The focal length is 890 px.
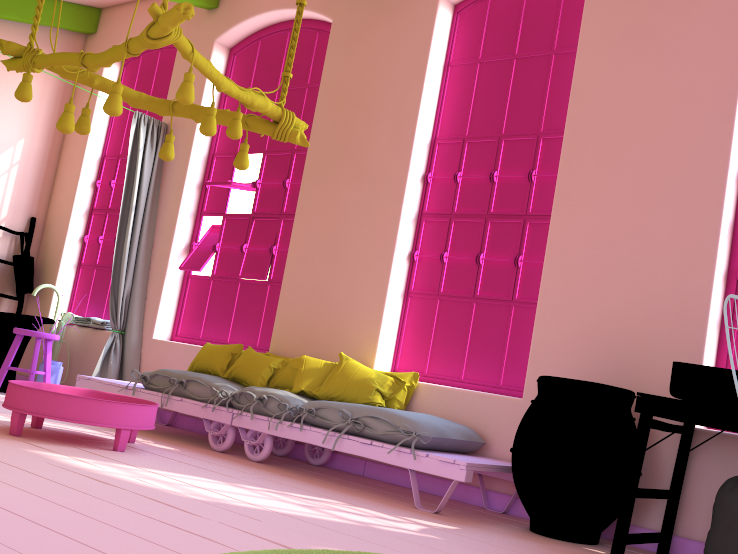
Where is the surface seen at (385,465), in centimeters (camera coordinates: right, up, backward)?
(11, -129, -604)

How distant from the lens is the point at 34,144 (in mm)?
9446

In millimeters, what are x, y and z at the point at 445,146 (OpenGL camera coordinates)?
(570, 970, -6593)

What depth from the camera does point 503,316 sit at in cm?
597

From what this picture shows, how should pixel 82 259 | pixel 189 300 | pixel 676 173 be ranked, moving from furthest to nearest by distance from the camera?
1. pixel 82 259
2. pixel 189 300
3. pixel 676 173

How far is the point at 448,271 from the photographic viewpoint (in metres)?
6.33

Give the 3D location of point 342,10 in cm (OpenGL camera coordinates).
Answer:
(-22, 218, -729)

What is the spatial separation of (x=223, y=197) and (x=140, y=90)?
80.0 inches

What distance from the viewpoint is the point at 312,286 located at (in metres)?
6.86

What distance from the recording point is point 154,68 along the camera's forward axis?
9.26 metres

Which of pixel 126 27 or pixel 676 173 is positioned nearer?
pixel 676 173

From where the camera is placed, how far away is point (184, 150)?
8.27 m

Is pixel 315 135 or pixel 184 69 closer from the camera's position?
pixel 315 135

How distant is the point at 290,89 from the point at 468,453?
150 inches

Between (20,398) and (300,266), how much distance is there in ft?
8.27

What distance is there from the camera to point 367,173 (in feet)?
22.1

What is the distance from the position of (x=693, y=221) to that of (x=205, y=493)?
3.07m

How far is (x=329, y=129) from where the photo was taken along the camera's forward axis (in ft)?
23.3

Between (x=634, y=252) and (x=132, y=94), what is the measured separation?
11.0 ft

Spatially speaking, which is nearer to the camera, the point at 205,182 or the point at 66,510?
the point at 66,510

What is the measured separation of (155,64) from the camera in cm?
927

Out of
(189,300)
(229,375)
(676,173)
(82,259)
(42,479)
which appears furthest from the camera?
(82,259)

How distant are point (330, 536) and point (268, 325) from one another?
3.96 m
